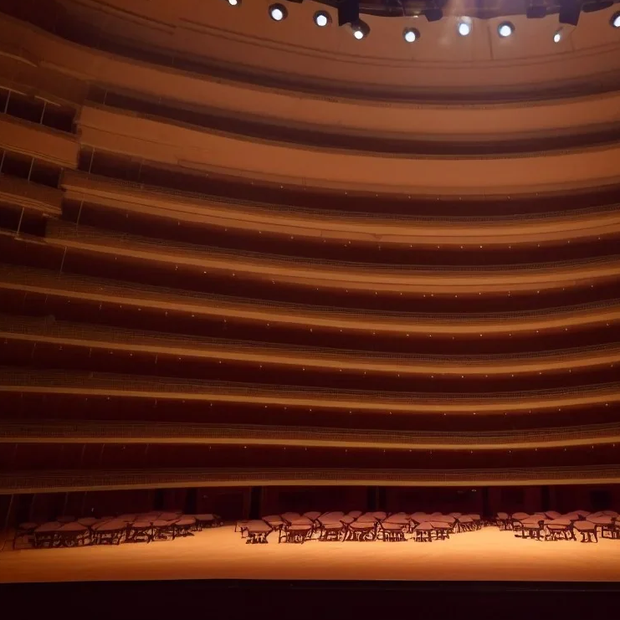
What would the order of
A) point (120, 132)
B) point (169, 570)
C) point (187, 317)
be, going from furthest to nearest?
point (187, 317)
point (120, 132)
point (169, 570)

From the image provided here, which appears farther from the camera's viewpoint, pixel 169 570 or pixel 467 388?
pixel 467 388

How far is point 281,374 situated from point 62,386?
5.39m

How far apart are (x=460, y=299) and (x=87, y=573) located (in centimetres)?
1111

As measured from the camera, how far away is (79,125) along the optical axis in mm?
10631

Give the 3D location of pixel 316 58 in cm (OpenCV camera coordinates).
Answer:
(15, -549, 1099)

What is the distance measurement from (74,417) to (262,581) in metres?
9.89

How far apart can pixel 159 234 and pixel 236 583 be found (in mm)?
10537

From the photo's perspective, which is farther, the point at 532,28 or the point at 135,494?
the point at 135,494

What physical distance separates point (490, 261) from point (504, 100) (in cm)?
432

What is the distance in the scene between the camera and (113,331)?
38.0ft

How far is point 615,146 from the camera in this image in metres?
10.8

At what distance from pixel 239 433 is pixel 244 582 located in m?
8.75

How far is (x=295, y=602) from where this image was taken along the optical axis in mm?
3224

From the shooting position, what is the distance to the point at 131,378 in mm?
11850

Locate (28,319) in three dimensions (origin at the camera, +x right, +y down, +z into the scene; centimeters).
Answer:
(-616, 20, 1099)

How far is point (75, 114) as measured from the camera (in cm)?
1090

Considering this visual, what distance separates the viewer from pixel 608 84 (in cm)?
1127

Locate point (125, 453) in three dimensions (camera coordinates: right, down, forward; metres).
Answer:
(-4.61, 3.57, 12.53)

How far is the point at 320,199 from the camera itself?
534 inches

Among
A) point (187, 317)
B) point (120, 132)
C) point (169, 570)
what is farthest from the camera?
point (187, 317)

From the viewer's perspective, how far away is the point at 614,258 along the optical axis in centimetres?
1233

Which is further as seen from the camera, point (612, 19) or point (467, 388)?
point (467, 388)
